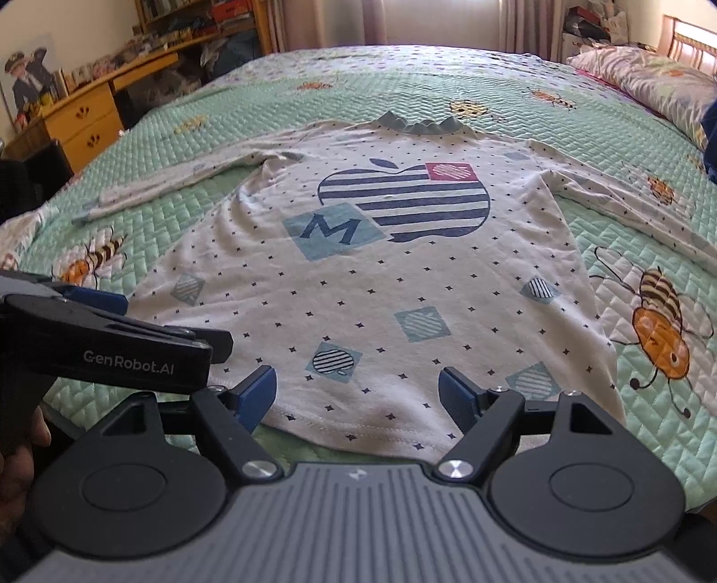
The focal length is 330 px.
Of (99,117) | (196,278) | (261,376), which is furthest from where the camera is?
(99,117)

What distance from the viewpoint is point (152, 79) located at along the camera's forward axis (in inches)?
61.41

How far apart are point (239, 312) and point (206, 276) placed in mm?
56

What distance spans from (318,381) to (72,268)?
35.3cm

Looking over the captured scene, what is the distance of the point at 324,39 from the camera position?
1.775 meters

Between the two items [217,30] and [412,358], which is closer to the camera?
[412,358]

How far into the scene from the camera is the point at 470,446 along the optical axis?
0.064 metres

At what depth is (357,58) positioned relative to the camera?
1.019 m

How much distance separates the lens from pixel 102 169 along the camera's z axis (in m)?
0.541

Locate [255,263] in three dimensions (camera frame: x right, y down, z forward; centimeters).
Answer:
(-8.5, -2.4, 26.7)

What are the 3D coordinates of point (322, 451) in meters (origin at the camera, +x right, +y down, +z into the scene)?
(-0.019, 0.086, 0.166)

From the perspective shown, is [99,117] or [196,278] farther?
[99,117]

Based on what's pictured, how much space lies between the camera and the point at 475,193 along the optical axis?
0.309 metres

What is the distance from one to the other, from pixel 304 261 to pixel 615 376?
0.241 meters

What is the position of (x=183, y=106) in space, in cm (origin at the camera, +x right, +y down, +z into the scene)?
(-52.6, -55.7, 79.1)

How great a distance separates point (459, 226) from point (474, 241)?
0.022m

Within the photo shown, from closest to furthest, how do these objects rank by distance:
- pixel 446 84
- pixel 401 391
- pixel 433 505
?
1. pixel 433 505
2. pixel 401 391
3. pixel 446 84

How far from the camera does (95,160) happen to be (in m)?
0.598

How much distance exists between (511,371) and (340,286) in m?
0.131

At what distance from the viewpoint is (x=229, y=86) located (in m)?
0.895

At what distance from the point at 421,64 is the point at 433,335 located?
3.312 feet

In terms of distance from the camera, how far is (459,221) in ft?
0.918

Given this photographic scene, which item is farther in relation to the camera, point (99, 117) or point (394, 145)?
point (99, 117)
